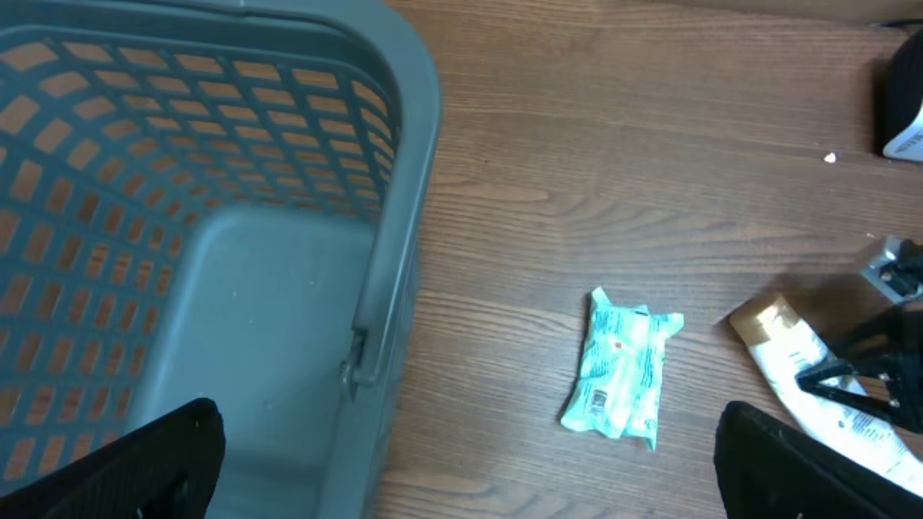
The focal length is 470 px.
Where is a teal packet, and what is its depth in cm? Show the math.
Pixel: (613, 405)
Opposite edges: (608, 435), (638, 308)
Apparent size = √((638 − 608)² + (435 − 308)²) = 130 px
Actual size ≈ 11.3 cm
Depth = focal length × actual size / apparent size = 470 × 11.3 / 130 = 40.9 cm
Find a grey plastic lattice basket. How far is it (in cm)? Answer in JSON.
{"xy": [219, 127], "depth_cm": 32.7}
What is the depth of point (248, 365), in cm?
42.7
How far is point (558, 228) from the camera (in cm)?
47.2
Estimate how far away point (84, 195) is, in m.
0.336
